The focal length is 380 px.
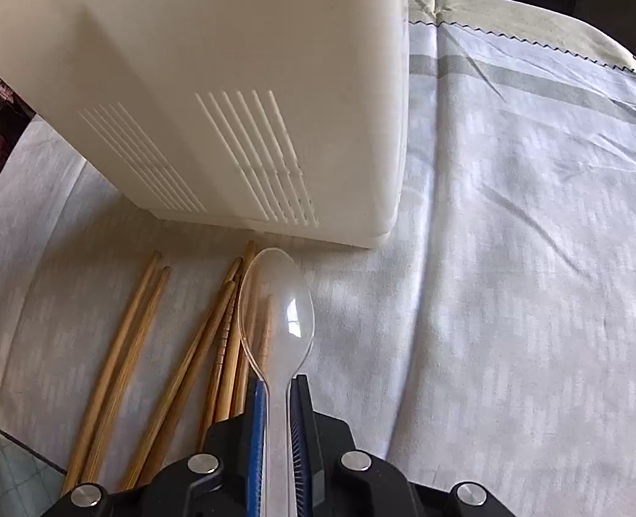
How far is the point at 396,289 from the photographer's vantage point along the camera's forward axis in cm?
16.1

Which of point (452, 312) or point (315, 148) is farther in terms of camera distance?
point (452, 312)

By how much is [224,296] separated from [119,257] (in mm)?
76

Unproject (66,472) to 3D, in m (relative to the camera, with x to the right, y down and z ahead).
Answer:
(-0.132, 0.112, 0.141)

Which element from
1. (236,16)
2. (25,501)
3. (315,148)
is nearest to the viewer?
(236,16)

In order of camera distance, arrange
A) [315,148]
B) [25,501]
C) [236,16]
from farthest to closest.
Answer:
1. [25,501]
2. [315,148]
3. [236,16]

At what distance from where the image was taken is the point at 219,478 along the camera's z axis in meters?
0.071

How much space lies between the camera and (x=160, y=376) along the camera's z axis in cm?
16.0

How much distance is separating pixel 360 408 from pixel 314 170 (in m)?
0.093

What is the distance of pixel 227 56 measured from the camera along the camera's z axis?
8.0 centimetres

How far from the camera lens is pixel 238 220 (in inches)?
6.84

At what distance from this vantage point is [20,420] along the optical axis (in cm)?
15.9

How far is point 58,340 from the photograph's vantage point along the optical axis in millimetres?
178

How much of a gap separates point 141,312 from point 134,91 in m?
0.118

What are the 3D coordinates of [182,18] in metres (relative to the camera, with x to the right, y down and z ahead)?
(-0.028, -0.056, 0.068)

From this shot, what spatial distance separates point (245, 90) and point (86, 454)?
0.183 metres

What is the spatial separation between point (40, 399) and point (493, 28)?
0.412 metres

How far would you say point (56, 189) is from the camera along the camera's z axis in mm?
234

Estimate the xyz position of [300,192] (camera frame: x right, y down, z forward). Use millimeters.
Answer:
(-6, -24, 135)

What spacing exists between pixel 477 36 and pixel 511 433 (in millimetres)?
265

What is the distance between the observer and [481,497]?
6.2 centimetres

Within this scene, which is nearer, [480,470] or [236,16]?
[236,16]

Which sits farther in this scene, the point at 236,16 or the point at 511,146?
the point at 511,146
